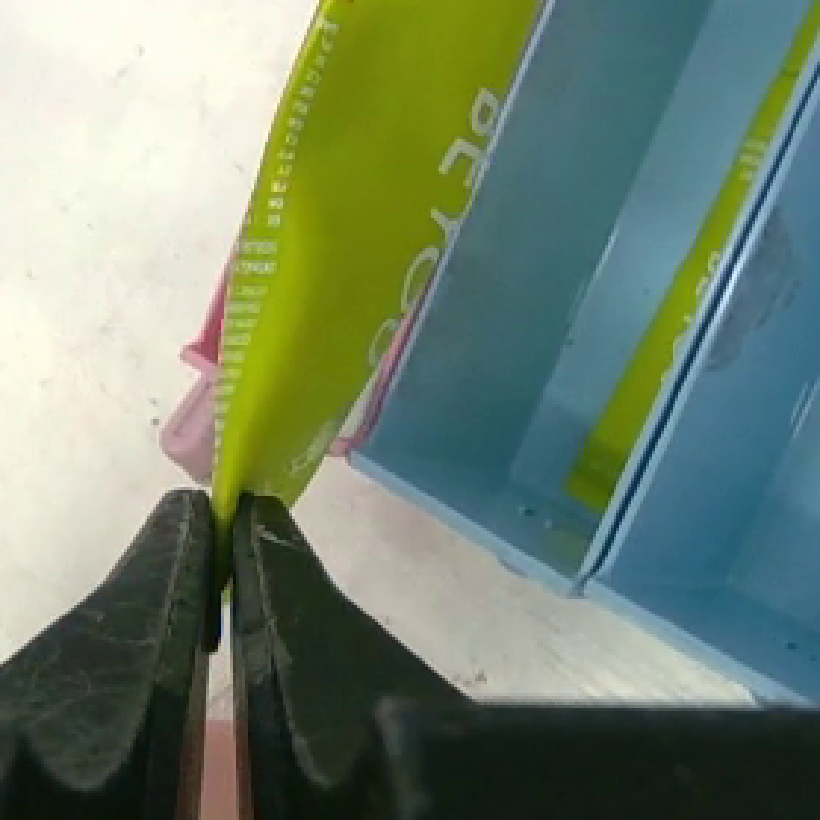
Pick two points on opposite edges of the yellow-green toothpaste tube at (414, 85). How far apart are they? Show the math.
Real size ≈ 2.7 cm
Opposite edges: (302, 48), (498, 114)
Size in pixels = √((498 − 302)² + (114 − 48)²) = 207 px
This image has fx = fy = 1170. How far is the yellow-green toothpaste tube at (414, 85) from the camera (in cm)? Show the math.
Distance = focal length × real size / size in pixels = 1170 × 2.7 / 207 = 15.3 cm
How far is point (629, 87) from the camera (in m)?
0.327
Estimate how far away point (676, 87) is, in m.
0.339
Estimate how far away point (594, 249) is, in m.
0.345
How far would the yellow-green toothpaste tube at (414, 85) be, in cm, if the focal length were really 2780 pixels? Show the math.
Distance = focal length × real size / size in pixels = 2780 × 2.7 / 207 = 36.3 cm
